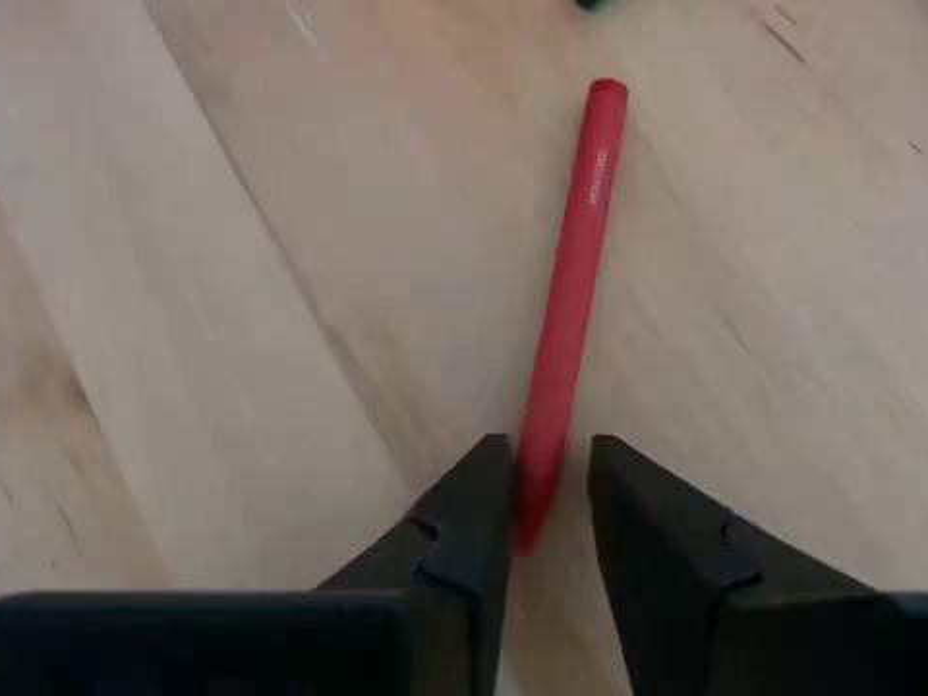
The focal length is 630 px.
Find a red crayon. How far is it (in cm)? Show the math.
Position in the image: (573, 290)
Endpoints: (523, 553), (610, 77)
Apparent size = √((610 − 523)² + (553 − 77)²) = 484 px
True size ≈ 8.5 cm
Distance = focal length × true size / apparent size = 630 × 8.5 / 484 = 11.1 cm
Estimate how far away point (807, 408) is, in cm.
10.6
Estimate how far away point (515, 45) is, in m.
0.12
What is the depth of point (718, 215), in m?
0.11
